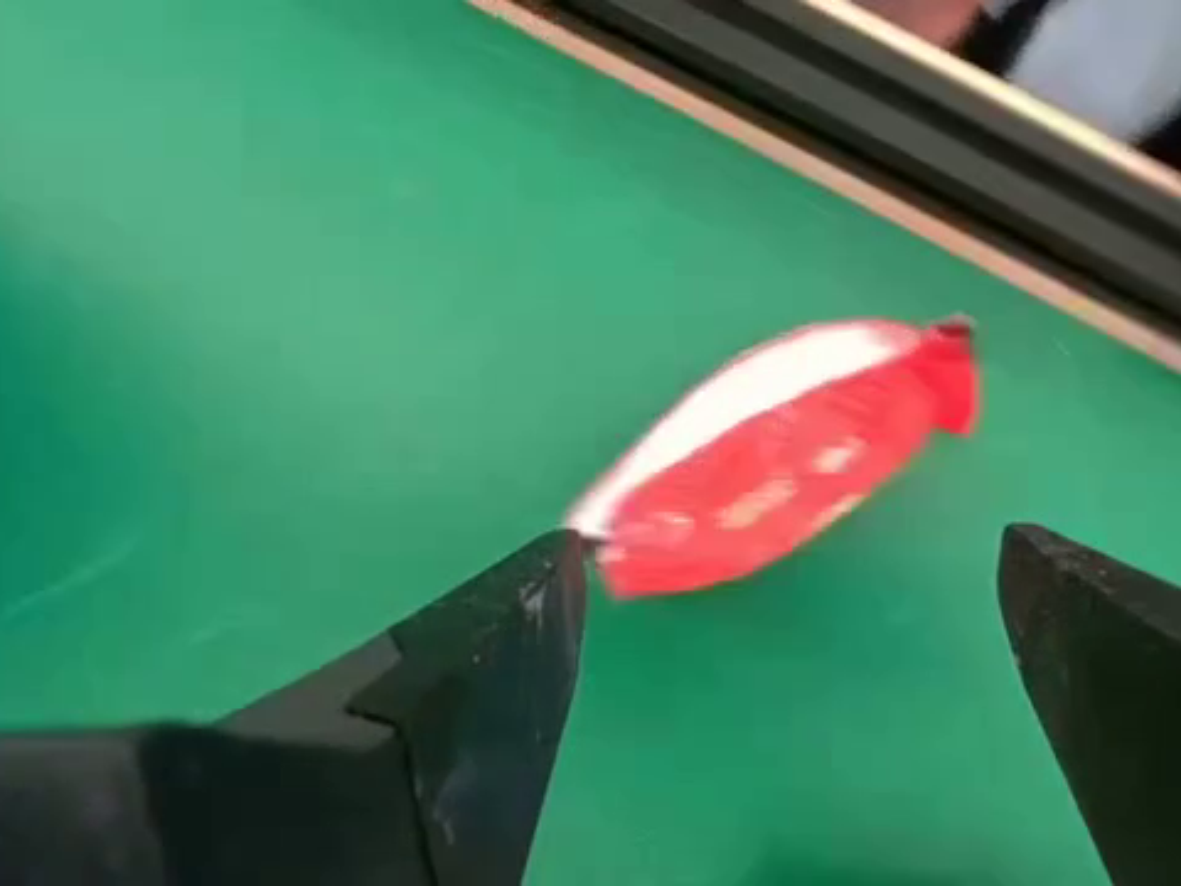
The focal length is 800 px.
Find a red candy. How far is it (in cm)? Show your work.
Location: (803, 422)
Opposite edges: (729, 366), (833, 521)
Size in the image = √((833 - 729)² + (521 - 366)²) = 187 px
Real size ≈ 3.9 cm
Depth = focal length · real size / size in the image = 800 · 3.9 / 187 = 16.7 cm
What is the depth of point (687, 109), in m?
0.184
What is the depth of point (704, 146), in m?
0.183
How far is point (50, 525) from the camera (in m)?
0.166
